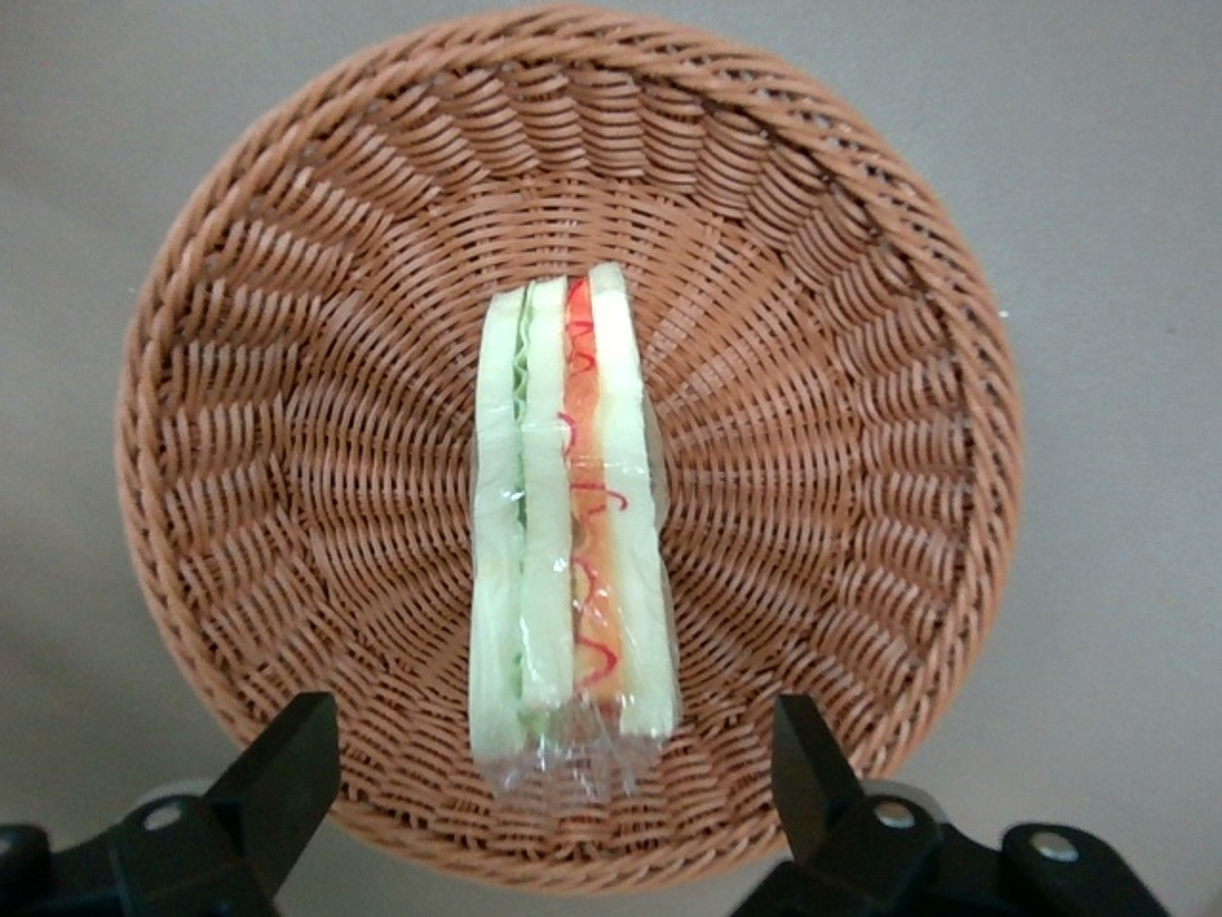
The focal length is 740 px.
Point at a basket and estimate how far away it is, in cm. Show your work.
Location: (472, 157)
Opposite edges: (201, 698), (934, 201)
Size in pixels = √((934 - 201)² + (698 - 201)²) = 886 px
True size ≈ 29.1 cm
Distance = focal length × true size / size in pixels = 740 × 29.1 / 886 = 24.3 cm
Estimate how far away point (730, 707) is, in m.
0.293
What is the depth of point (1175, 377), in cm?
27.7
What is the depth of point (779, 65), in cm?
20.7
